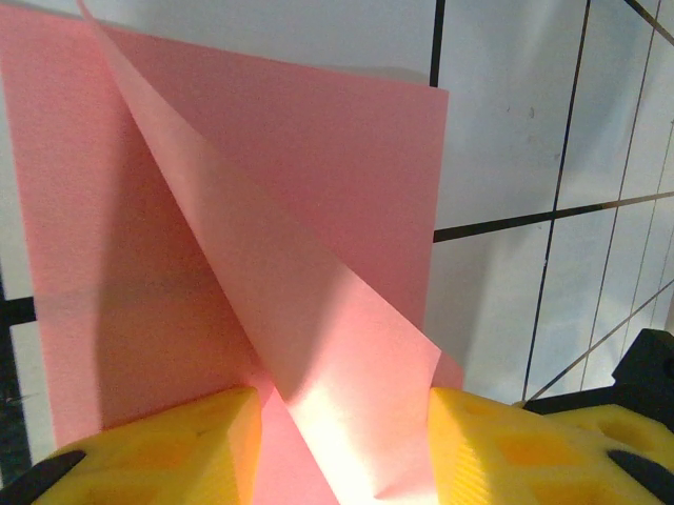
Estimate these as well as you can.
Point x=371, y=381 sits 0.09 meters from the camera.
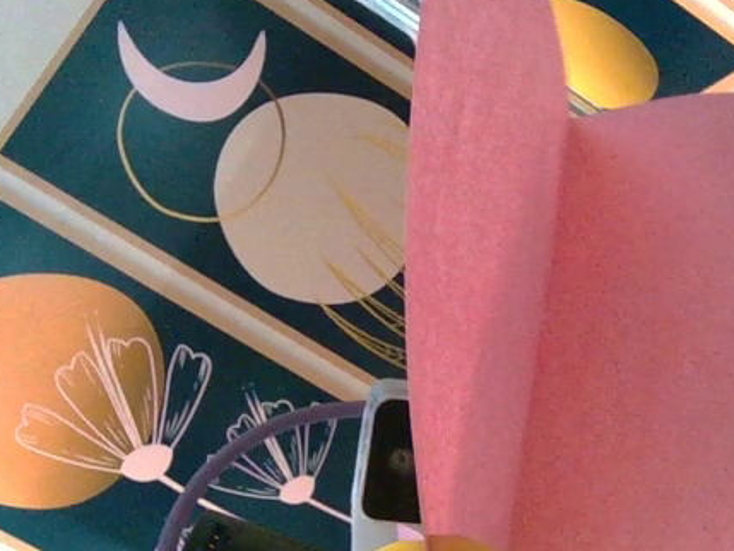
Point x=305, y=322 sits 0.79 meters from the camera.
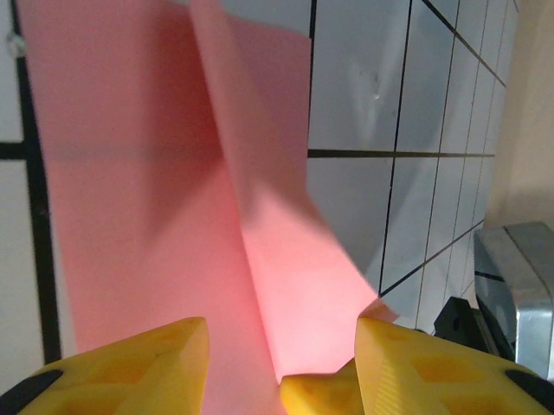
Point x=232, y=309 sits 0.13 meters from the camera.
